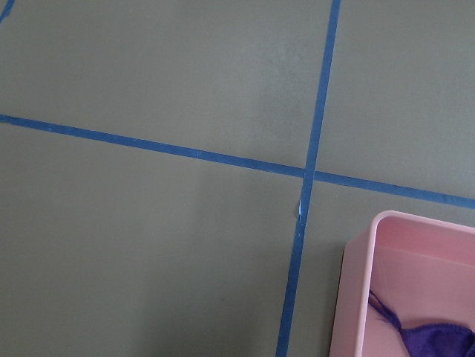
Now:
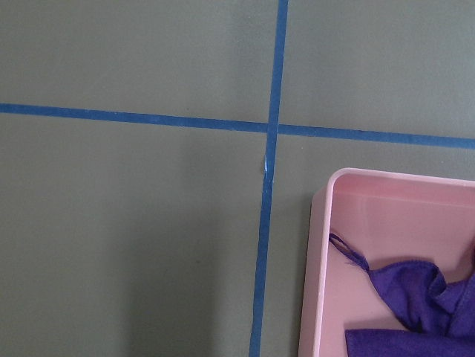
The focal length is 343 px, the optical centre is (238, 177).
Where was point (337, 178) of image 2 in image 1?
[380, 220]
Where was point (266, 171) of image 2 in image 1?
[300, 214]
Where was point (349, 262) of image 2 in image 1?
[381, 318]
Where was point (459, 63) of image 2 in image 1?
out of view
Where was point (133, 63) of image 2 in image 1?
[184, 102]
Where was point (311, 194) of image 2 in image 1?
[343, 242]
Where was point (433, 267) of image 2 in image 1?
[469, 333]
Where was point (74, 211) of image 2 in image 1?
[106, 233]
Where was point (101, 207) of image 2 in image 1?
[133, 232]
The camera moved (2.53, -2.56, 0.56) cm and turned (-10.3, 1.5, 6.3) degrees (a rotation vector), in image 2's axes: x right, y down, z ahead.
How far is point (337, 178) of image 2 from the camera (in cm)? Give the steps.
Match in image 1: (380, 220)
Lens distortion: small
With the camera's turn undone = (380, 220) rotated by (10.3, -1.5, -6.3) degrees = (370, 143)
Disparity in y = 143 - 178 = -35 px
Pixels from centre = 143 - 177 = -34 px
Depth = (focal length × move down - pixels from centre × move ahead) / disparity = (343 × (-2.56) - (-34) × 0.56) / (-35) = (-878.08 - (-19.04)) / (-35) = -859.04 / (-35) = 24.5 cm
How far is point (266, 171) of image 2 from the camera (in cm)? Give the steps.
Match in image 1: (300, 214)
Lens distortion: small
With the camera's turn undone = (300, 214) rotated by (10.3, -1.5, -6.3) degrees = (291, 146)
Disparity in x = 291 - 266 = 25 px
Pixels from centre = 291 - 238 = 53 px
Depth = (focal length × move right - pixels from centre × move ahead) / disparity = (343 × 2.53 - 53 × 0.56) / 25 = (867.79 - 29.68) / 25 = 838.11 / 25 = 33.5 cm
